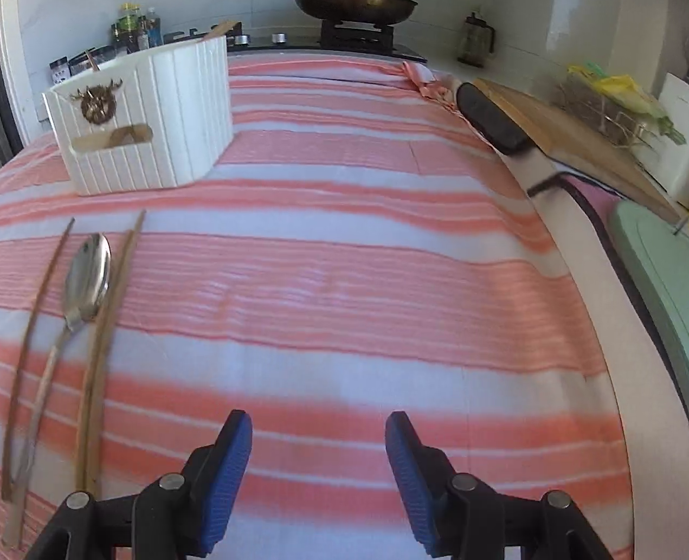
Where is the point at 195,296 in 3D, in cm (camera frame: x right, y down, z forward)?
(-8.5, 0.8, 17.7)

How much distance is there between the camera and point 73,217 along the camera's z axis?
227 mm

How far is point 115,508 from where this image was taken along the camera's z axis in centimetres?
5.4

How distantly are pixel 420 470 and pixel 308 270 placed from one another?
14.0cm

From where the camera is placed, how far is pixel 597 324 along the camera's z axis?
0.17 meters

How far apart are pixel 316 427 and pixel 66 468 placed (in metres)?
0.13

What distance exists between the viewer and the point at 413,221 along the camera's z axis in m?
0.24

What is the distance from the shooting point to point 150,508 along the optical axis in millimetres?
53

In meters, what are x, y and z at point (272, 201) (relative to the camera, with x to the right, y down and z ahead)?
(-0.054, -0.061, 0.246)

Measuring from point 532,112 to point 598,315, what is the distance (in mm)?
278

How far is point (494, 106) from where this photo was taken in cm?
35.9

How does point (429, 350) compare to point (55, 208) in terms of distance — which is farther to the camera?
point (55, 208)

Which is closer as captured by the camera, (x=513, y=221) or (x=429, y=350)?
(x=429, y=350)

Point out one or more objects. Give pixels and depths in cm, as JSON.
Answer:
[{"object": "cloth", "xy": [350, 257], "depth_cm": 20.9}]

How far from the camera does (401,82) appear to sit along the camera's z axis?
1.785ft

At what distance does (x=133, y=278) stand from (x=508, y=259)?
9.95 inches

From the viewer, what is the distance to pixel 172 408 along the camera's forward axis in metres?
0.13

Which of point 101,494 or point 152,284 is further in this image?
point 152,284
